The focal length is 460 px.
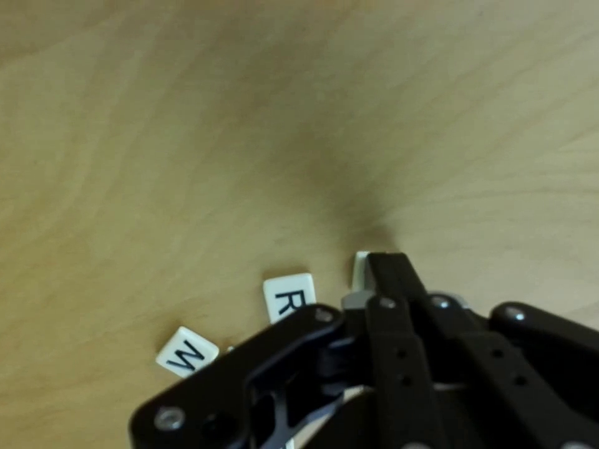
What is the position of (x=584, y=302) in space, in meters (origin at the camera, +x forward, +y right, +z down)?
(0.185, 0.117, 0.032)

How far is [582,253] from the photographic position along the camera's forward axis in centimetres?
17.6

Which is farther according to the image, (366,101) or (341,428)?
(366,101)

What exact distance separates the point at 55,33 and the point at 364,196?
0.109 m

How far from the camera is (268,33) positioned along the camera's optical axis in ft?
0.462

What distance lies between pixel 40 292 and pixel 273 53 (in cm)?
12.1

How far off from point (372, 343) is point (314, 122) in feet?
0.263

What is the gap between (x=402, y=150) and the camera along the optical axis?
0.157m

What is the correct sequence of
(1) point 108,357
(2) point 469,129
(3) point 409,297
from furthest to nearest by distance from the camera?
(1) point 108,357
(2) point 469,129
(3) point 409,297

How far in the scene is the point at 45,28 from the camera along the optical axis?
13.8 centimetres

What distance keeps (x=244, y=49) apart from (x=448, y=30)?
6.4 centimetres

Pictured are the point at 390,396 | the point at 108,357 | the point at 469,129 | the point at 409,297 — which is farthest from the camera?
the point at 108,357

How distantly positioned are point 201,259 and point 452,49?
11.2cm

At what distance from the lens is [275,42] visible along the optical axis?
14.2 centimetres

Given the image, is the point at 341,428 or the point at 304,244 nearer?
the point at 341,428

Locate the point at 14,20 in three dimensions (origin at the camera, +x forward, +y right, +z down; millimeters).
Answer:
(136, -84, -60)

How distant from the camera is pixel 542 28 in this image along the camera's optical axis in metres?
0.144

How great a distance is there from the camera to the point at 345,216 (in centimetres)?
16.5

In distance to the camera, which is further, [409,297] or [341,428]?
[409,297]

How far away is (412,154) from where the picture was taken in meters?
0.158

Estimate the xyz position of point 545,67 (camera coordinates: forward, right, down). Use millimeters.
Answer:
(149, 80, -51)

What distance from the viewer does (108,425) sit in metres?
0.197

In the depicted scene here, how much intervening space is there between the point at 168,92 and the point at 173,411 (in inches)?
3.89
